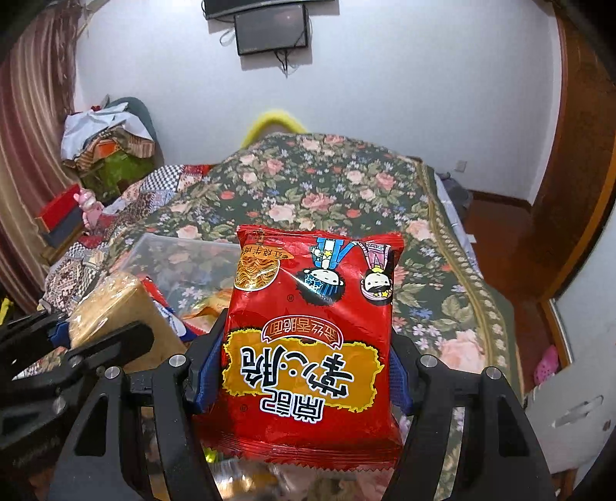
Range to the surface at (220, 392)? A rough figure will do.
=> 8 cm from the camera.
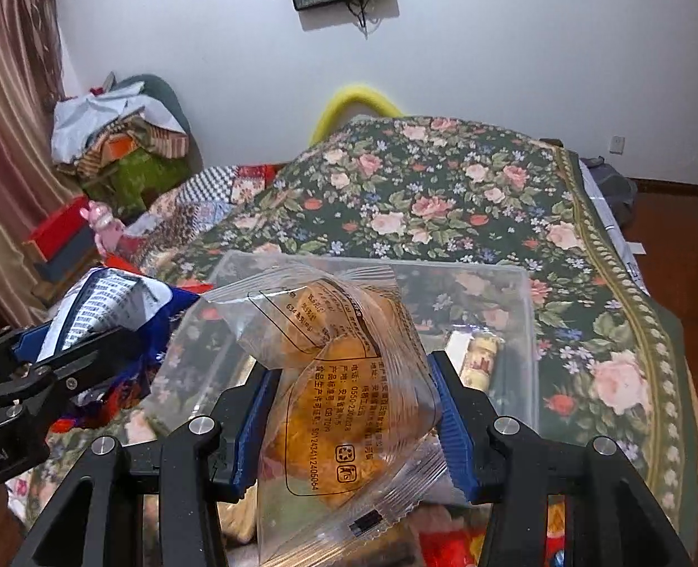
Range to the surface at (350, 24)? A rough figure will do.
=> 113 cm from the camera.
